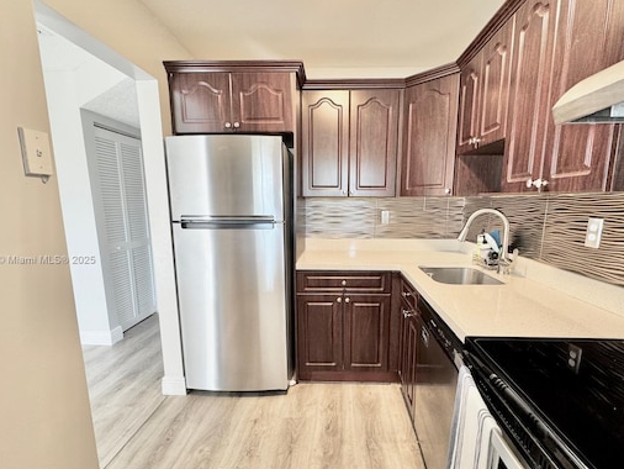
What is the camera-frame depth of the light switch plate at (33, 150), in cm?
116.1
